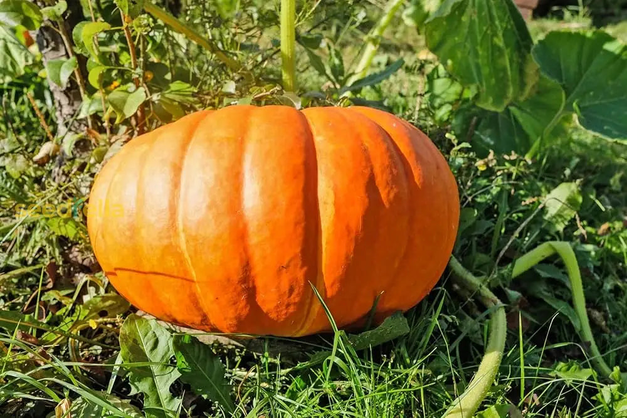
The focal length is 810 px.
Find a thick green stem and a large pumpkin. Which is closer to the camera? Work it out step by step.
Thick green stem: pixel (574, 289), depth ~ 97.8 cm
Large pumpkin: pixel (275, 219), depth ~ 78.5 cm
Compare the depths: 78.5 < 97.8
Closer to the camera: large pumpkin
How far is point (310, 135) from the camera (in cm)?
82.7
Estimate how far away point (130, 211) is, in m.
0.820
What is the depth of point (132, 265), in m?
0.826
